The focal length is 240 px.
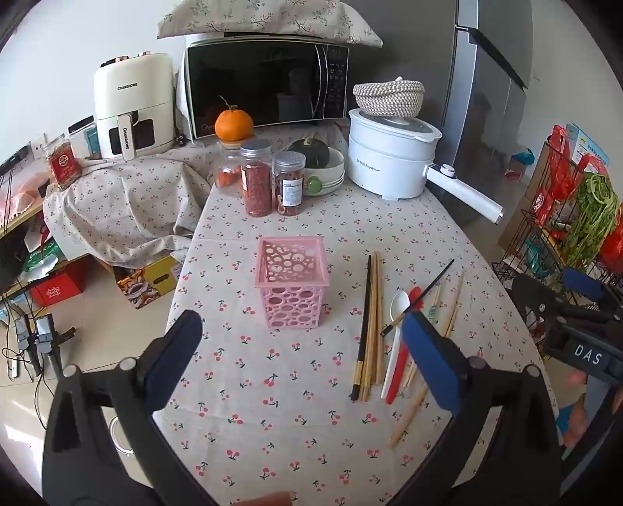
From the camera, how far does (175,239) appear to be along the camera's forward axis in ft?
2.068

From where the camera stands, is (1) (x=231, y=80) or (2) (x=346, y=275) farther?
(1) (x=231, y=80)

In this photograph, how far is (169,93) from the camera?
47.8cm

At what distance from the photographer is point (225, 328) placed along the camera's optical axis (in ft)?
0.992

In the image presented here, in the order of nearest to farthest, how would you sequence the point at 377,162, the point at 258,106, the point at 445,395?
the point at 445,395 < the point at 377,162 < the point at 258,106

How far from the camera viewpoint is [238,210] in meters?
0.497

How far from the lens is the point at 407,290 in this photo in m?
0.358

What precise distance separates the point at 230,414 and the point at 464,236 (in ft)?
1.850

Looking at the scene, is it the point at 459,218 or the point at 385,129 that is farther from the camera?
the point at 459,218

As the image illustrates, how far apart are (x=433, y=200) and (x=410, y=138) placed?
0.718 ft

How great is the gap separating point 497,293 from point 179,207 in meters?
0.786

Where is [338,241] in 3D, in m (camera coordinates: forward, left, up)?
(0.440, -0.069, 0.007)

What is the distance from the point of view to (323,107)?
618 mm

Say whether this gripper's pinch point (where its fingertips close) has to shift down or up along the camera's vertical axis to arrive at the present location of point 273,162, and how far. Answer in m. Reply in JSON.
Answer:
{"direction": "up", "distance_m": 0.188}

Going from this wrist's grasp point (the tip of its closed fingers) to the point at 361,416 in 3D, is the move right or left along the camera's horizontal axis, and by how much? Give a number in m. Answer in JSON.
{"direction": "right", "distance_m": 0.070}

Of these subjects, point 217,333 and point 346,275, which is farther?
point 346,275

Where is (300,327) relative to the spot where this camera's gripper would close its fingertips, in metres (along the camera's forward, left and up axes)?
(0.175, 0.001, -0.074)

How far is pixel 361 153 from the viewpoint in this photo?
51.2 centimetres

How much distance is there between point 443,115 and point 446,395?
730 millimetres

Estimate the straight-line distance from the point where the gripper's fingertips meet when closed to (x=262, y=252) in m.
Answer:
0.159

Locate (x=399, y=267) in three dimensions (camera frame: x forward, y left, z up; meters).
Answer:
(0.394, -0.172, -0.041)

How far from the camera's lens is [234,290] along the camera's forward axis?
1.145 ft

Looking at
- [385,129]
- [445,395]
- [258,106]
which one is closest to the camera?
[445,395]

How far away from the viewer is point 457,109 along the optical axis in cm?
48.2

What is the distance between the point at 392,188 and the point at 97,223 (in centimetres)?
76.9

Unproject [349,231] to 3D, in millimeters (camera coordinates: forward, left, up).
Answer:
(462, -95, 27)

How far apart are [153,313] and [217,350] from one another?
515 millimetres
